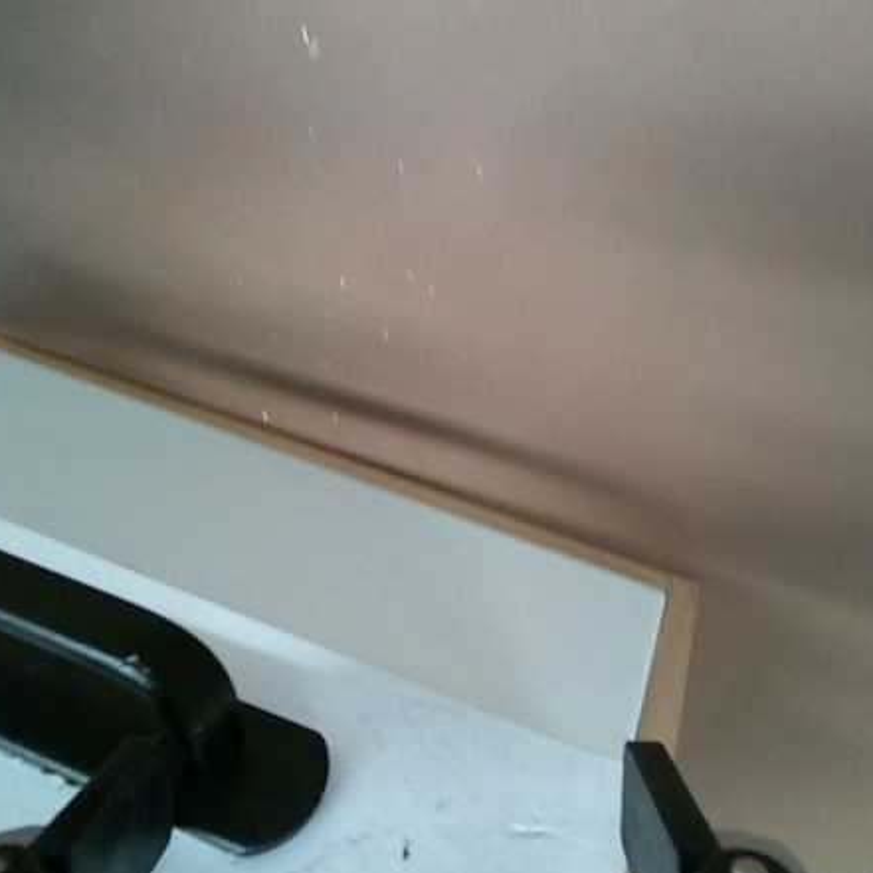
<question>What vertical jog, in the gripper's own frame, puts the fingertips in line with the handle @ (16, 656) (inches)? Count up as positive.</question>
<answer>0.8</answer>
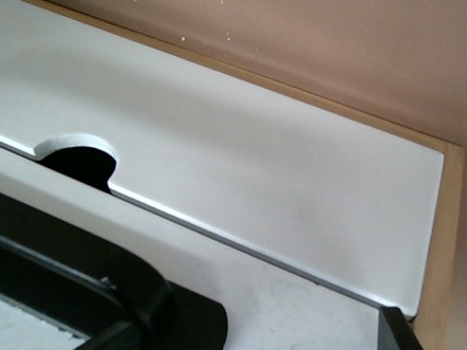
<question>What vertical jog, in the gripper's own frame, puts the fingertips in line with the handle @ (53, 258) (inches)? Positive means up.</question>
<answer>1.3</answer>
